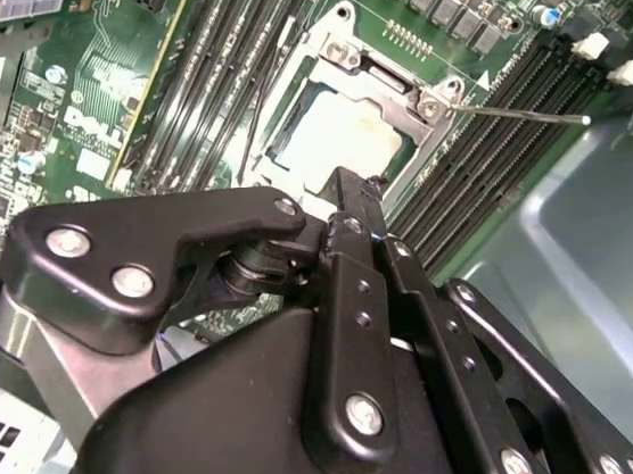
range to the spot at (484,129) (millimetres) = 196
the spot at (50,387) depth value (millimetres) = 67
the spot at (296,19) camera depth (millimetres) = 176
